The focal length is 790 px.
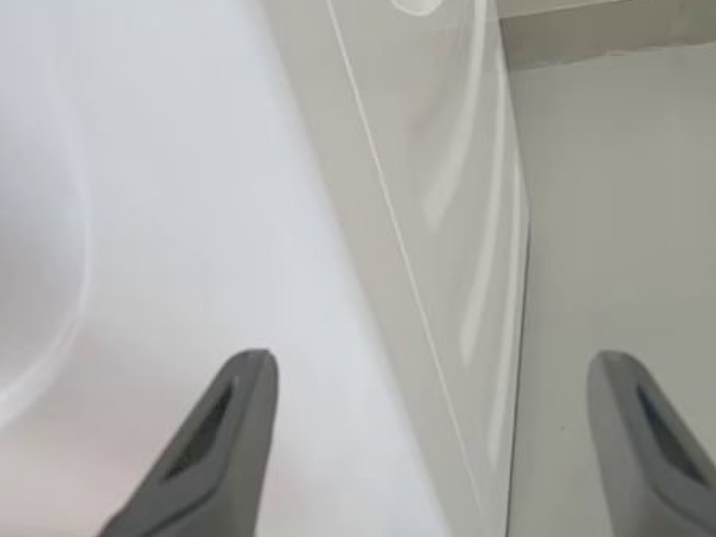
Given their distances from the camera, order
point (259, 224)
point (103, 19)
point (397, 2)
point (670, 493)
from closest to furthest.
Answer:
point (670, 493) → point (103, 19) → point (259, 224) → point (397, 2)

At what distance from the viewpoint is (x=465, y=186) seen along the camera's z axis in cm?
45.1

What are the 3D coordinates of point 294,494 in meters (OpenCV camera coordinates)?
(-0.028, 0.106, 0.372)

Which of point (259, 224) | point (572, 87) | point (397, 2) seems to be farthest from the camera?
point (572, 87)

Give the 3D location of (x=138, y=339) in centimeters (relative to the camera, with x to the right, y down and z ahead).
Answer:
(-8.6, 2.8, 31.8)

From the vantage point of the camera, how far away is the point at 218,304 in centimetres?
29.6

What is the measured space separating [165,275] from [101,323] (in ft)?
0.14

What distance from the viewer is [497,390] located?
0.52m

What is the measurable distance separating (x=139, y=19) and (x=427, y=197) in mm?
178

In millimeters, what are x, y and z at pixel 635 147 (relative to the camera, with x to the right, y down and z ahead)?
(289, -124, 795)

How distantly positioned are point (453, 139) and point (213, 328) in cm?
18.4

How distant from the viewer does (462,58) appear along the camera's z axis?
46.3 cm

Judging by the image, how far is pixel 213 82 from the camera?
230mm

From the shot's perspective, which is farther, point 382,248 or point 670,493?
point 382,248

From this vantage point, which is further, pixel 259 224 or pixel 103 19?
pixel 259 224

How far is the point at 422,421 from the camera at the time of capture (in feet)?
1.11

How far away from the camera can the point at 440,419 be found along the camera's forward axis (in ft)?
1.20

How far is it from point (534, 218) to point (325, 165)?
53.9 centimetres

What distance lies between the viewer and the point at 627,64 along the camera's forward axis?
92.1 cm

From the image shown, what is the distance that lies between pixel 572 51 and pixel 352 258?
795mm

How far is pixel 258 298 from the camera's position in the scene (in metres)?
0.29

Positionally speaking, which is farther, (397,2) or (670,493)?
(397,2)

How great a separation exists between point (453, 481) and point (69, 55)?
0.26 meters
